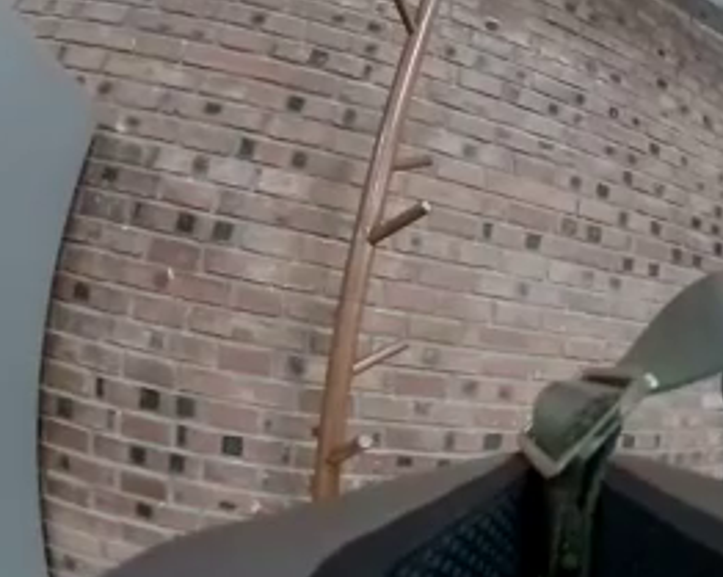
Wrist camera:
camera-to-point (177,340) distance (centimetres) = 88.6
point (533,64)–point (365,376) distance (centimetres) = 85.6
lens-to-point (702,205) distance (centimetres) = 90.7
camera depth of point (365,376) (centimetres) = 88.4
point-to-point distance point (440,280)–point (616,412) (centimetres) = 82.4
